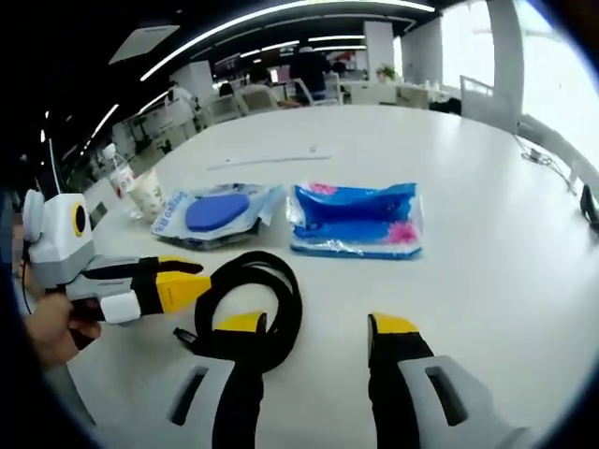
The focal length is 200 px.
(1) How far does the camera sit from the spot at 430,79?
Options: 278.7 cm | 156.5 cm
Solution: 278.7 cm
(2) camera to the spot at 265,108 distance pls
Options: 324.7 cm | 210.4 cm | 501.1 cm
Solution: 210.4 cm
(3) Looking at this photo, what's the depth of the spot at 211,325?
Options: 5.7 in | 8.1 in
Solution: 5.7 in
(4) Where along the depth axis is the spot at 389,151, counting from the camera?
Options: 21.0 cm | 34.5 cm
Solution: 34.5 cm
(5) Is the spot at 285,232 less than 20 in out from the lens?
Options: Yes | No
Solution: Yes
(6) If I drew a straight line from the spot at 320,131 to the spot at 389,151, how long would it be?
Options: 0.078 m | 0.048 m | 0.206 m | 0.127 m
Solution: 0.206 m
